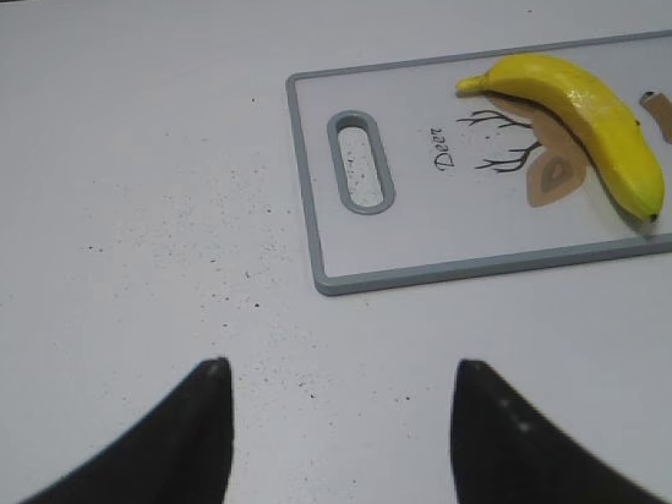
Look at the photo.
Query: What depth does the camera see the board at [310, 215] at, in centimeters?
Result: 43.1
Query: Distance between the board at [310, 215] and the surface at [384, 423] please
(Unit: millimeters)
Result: 159
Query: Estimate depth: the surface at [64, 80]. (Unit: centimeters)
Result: 53.2
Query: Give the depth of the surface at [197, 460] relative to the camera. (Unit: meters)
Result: 0.095
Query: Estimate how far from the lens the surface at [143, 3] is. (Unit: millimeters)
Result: 601
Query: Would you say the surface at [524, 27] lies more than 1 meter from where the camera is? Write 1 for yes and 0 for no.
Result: 0
